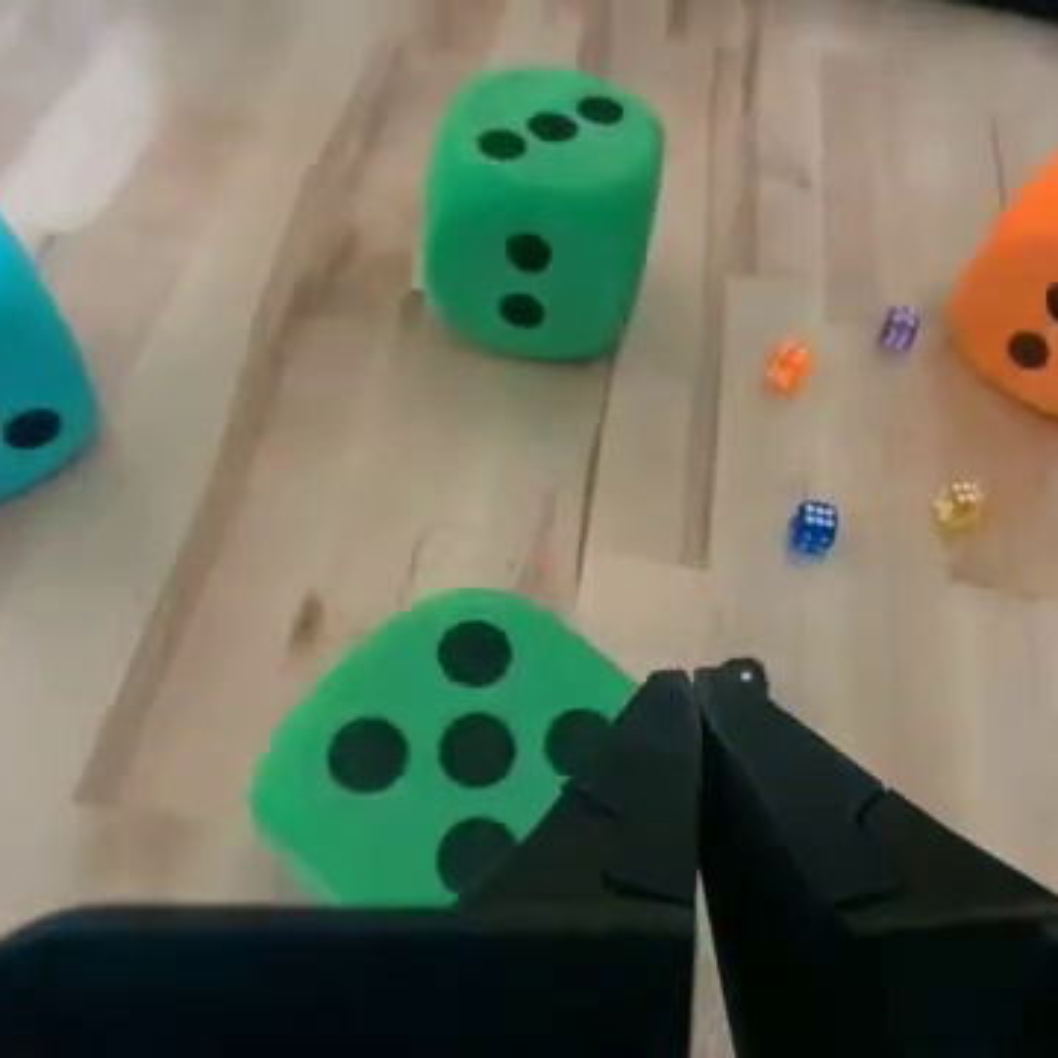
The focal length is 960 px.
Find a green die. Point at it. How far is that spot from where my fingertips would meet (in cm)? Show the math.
Where the fingertips would meet: at (696, 704), depth ≈ 11.0 cm
Green die: at (427, 750), depth ≈ 20.4 cm
Ahead = object depth − fingertip depth = 20.4 − 11.0 = 9.4 cm
Right of the fingertips ≈ -4.9 cm
Down from the fingertips ≈ 2.7 cm
Total distance = √(ahead² + right² + down²) = √(9.4² + (-4.9)² + 2.7²) = 10.9 cm
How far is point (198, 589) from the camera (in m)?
0.304
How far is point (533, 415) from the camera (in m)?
0.360
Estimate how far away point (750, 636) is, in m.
0.320
